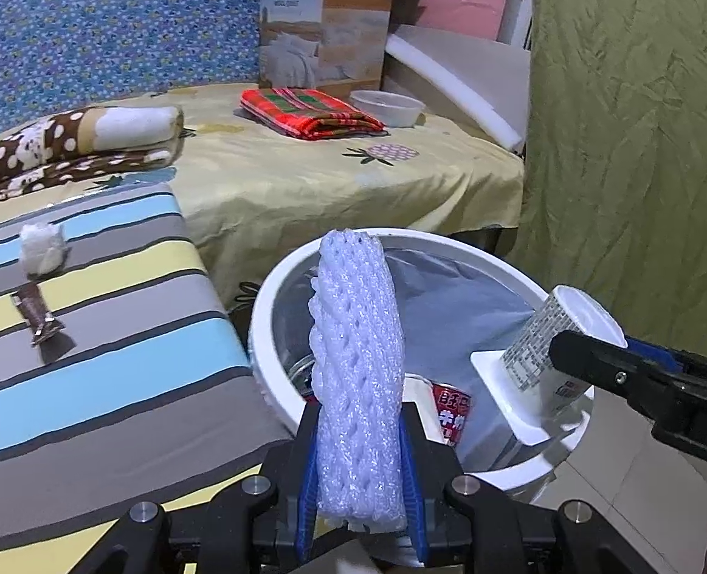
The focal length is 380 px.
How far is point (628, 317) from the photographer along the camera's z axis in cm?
81.3

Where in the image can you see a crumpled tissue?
(42, 249)

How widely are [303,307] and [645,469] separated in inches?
39.76

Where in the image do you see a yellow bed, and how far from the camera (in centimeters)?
[337, 175], 64.0 centimeters

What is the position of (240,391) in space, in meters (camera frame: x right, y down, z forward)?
(-0.060, 0.054, 0.186)

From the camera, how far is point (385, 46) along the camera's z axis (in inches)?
44.42

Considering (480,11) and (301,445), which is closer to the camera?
(301,445)

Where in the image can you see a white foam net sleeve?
(358, 370)

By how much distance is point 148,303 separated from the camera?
22.6 centimetres

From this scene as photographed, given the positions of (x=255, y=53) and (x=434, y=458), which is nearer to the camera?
(x=434, y=458)

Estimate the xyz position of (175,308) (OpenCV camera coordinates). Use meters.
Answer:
(-0.116, 0.012, 0.226)

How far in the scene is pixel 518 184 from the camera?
85.7 cm

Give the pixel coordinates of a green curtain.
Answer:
(671,103)

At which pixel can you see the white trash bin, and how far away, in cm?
(270, 316), 22.6 cm

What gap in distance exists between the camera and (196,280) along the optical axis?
25.3 cm

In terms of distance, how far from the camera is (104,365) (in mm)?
181

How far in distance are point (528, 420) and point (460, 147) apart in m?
0.875

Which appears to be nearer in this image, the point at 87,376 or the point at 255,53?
the point at 87,376

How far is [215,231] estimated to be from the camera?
0.522 meters

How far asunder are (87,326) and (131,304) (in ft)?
0.115

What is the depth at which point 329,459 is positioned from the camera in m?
0.096

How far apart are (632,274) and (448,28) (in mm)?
979

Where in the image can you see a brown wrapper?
(36, 312)
